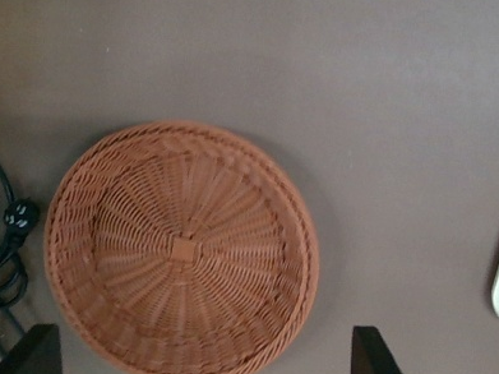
- how far is the basket located at (180, 249) away from the gripper tips
[cm]
= 39
